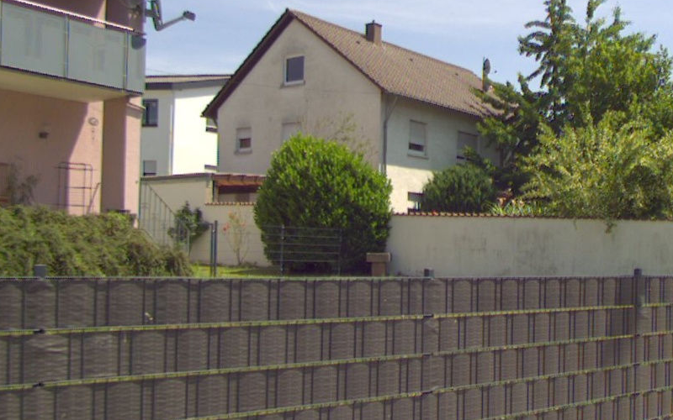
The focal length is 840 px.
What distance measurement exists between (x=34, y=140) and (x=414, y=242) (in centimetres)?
963

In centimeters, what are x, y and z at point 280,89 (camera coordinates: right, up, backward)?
(-221, 478, -3529)

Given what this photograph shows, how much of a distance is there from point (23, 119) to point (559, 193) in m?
11.8

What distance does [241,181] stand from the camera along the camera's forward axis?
99.5 feet

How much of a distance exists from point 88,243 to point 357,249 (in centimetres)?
944

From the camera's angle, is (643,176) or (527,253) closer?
(643,176)

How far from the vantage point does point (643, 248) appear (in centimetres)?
1784

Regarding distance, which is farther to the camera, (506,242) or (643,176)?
(506,242)

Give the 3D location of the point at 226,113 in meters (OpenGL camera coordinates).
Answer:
(-4.72, 4.03, -37.61)

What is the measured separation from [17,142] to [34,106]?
32.7 inches

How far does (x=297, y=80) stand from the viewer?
34.8 meters

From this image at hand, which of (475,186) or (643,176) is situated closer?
(643,176)

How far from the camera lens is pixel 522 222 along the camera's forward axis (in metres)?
20.0

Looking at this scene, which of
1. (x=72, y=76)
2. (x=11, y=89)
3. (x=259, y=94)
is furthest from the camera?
(x=259, y=94)

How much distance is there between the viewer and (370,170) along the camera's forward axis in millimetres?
25642

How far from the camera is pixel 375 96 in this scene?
3172cm

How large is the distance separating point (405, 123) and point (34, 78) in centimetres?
1837

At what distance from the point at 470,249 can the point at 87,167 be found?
924 cm

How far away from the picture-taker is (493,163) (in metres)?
37.1

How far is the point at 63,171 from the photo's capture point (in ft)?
59.4

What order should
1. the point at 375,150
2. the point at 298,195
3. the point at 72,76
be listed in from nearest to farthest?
the point at 72,76 < the point at 298,195 < the point at 375,150

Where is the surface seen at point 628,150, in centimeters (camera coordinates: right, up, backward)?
(655, 128, -1823)

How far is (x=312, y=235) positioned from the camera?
22.2 metres
